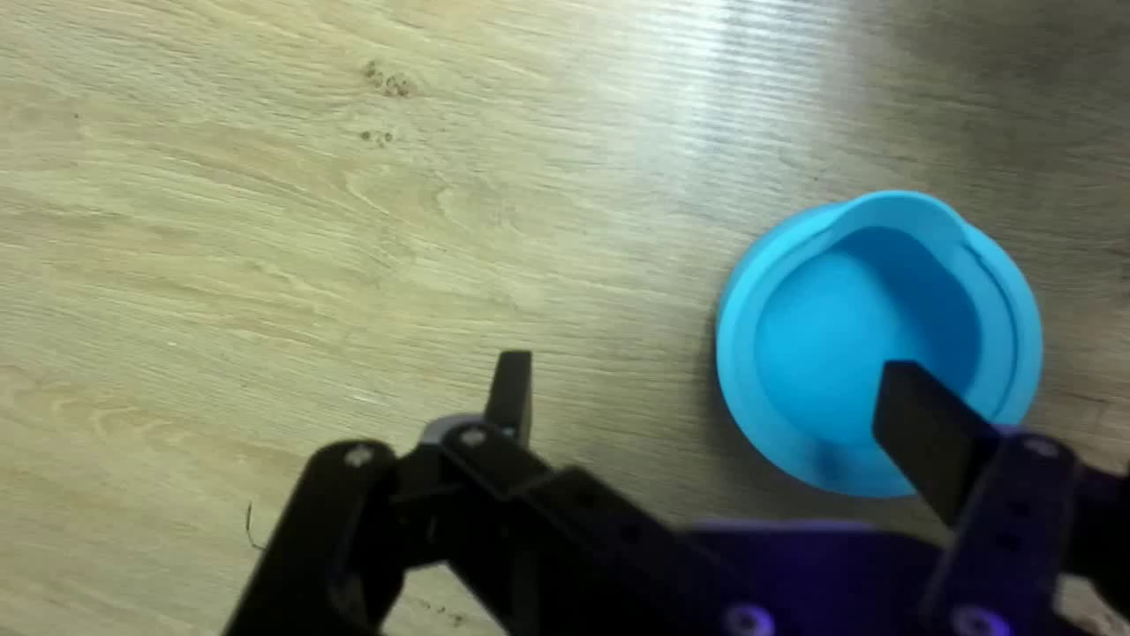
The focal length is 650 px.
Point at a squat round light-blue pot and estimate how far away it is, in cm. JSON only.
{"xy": [872, 283], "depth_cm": 28.2}
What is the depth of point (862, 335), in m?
0.287
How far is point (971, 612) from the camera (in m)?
0.070
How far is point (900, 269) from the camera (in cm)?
25.9
